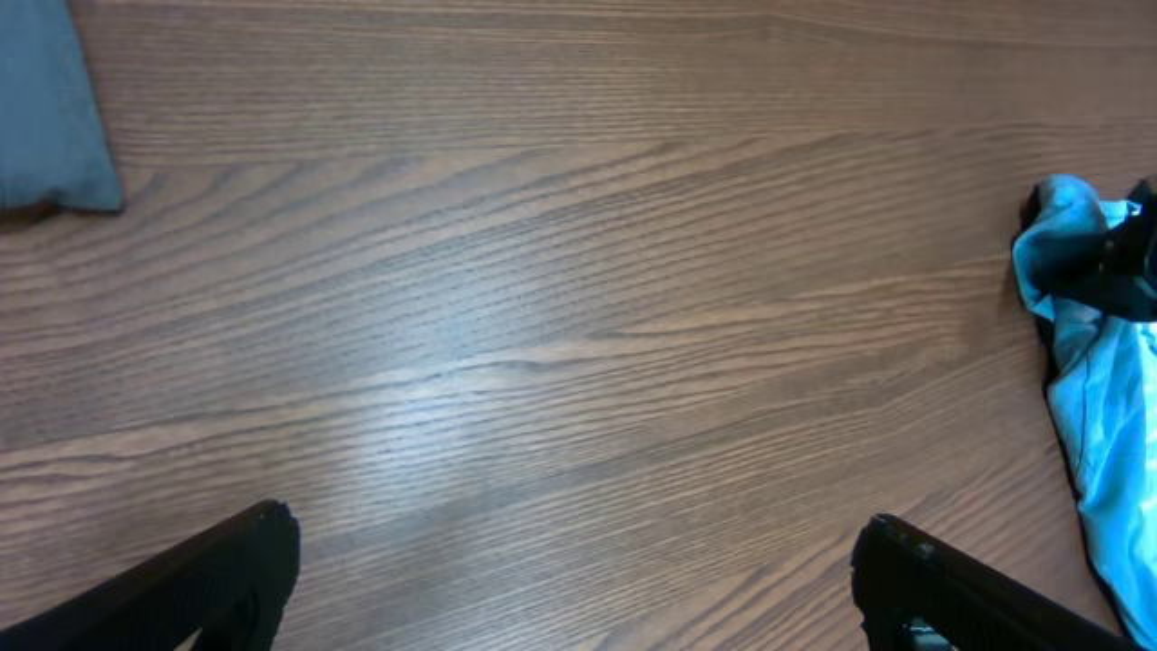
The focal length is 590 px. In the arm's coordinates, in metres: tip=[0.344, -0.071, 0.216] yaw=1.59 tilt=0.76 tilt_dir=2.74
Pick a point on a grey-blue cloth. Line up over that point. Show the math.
Grey-blue cloth: pixel (58, 170)
Spot straight below the gripper: (416, 479)
Gap right in the picture: about -0.158 m
Gap up in the picture: about 0.125 m
Picture right, in the arm's axes = (cos(yaw), sin(yaw)) = (cos(1.59), sin(1.59)) = (-0.019, 1.000)
Picture up, in the arm's axes = (-sin(yaw), cos(yaw)) = (-1.000, -0.019)
Move = gap right * picture right + gap up * picture up = -0.158 * (-0.019, 1.000) + 0.125 * (-1.000, -0.019) = (-0.122, -0.160) m
Goal = tip + move = (0.344, -0.071) + (-0.122, -0.160) = (0.222, -0.231) m
Distance to move = sqrt((-0.122)^2 + (-0.160)^2) = 0.201 m
Lined up already (within 0.02 m)? 0.201 >= 0.02, so no
